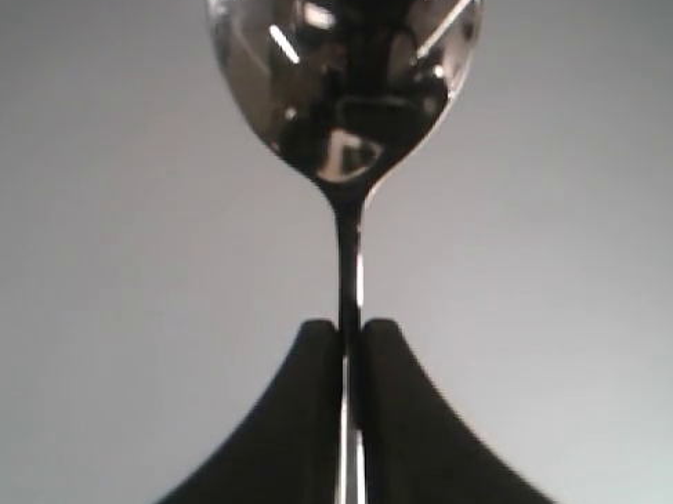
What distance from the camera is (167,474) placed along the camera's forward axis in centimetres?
69.3

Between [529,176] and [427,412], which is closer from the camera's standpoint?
[427,412]

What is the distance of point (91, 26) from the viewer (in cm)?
62.6

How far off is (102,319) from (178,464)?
161mm

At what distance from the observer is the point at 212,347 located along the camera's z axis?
68.4cm

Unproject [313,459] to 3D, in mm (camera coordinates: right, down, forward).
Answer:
(-3, 23, 77)

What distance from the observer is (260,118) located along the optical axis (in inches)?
4.28

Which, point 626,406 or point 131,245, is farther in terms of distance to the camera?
point 626,406

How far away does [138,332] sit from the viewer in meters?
0.672

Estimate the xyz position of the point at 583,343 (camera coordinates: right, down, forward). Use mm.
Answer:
(261, 95, 732)

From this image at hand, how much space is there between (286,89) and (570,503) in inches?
29.73

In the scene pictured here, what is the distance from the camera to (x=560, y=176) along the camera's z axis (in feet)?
2.312

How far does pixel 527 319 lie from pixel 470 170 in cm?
16.8

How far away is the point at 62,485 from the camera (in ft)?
2.228

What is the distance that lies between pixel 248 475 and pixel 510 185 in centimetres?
66.0

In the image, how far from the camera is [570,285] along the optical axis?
722 mm

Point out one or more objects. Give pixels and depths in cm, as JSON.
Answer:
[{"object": "spoon", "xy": [343, 28], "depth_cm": 10.1}]

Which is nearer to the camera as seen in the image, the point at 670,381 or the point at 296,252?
the point at 296,252
